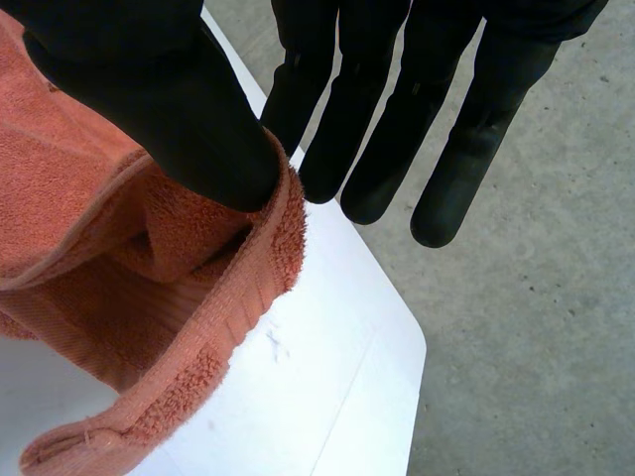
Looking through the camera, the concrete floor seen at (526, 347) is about 27.6in away.
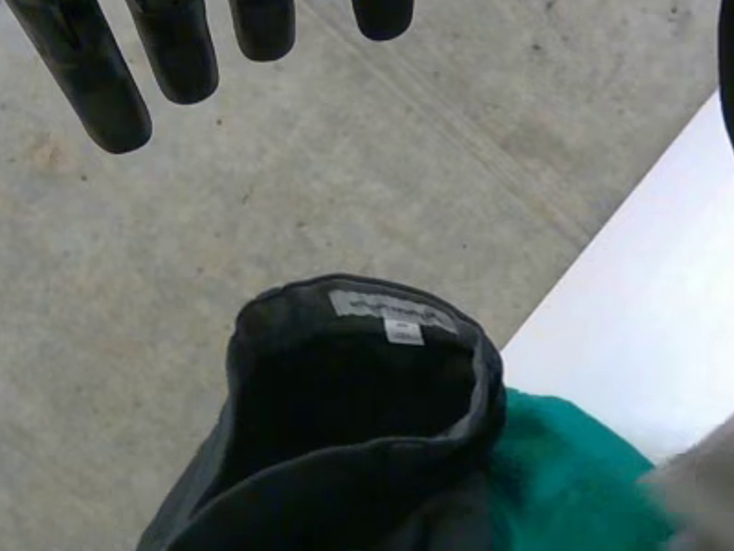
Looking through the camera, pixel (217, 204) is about 24.9in away.
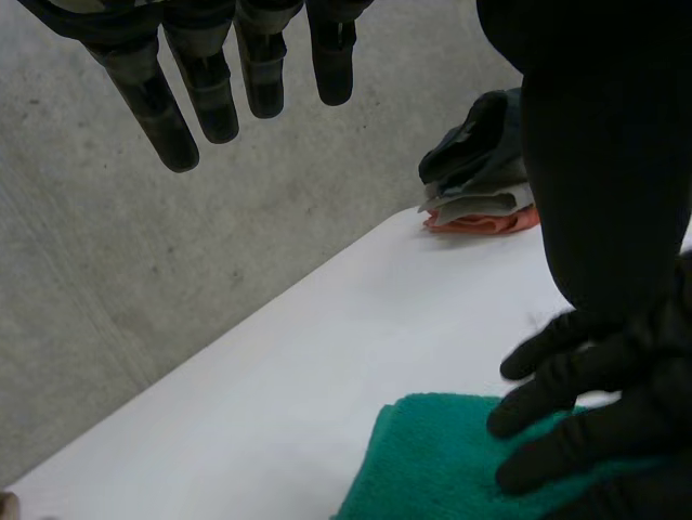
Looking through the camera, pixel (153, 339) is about 25.8in away.
